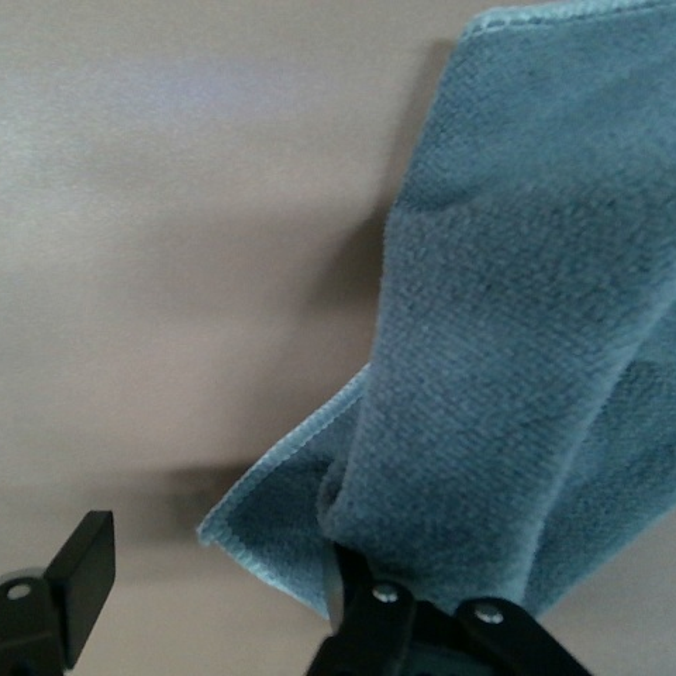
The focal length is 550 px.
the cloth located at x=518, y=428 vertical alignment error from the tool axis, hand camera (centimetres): 5 up
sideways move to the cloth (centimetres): 7 right
